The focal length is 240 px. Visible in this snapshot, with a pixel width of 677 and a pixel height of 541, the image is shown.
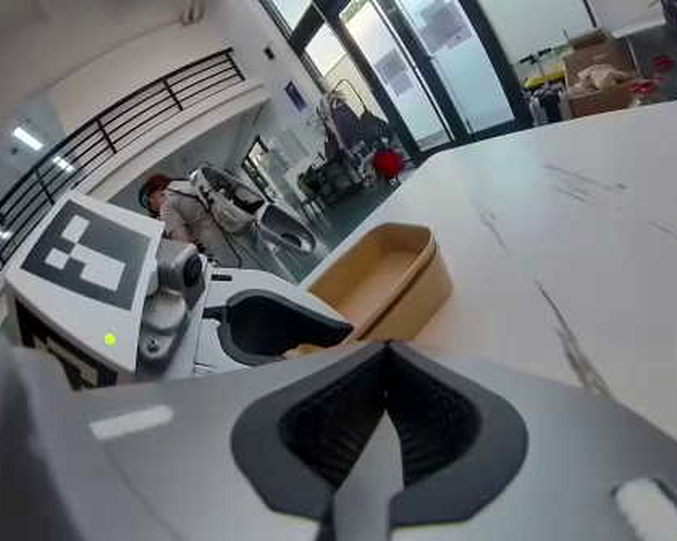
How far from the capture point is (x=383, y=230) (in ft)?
0.93

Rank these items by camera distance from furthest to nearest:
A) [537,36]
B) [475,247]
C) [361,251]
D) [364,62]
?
[364,62], [537,36], [361,251], [475,247]

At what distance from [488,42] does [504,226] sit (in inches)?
105.51

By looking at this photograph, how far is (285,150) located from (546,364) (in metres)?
5.14

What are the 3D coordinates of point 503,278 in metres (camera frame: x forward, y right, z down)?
(0.183, 0.141, 0.011)

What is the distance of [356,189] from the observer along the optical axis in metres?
3.67

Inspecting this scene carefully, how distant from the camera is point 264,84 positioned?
11.841 ft

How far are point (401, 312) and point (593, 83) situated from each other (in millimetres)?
1835

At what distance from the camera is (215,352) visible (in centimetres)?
13.8

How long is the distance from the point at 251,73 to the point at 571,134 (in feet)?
16.89

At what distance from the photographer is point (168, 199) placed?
1.19 metres

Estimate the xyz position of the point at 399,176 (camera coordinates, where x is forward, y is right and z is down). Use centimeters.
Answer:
(310.9, 82.2, -128.5)

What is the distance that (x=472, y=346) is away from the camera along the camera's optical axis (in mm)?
165

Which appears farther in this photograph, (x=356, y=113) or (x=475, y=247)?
(x=356, y=113)

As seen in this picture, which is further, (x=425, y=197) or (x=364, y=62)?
(x=364, y=62)

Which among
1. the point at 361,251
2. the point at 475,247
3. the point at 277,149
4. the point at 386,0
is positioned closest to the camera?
the point at 475,247

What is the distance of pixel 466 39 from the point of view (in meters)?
1.55

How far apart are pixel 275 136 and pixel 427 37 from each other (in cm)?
342.3

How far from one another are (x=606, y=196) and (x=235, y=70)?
550.8 centimetres

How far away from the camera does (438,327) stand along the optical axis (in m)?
0.20

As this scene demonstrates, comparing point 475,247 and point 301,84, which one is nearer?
point 475,247

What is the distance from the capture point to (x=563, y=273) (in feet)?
0.46

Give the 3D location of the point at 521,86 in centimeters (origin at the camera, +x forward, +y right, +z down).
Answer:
(151.1, 171.3, -175.6)
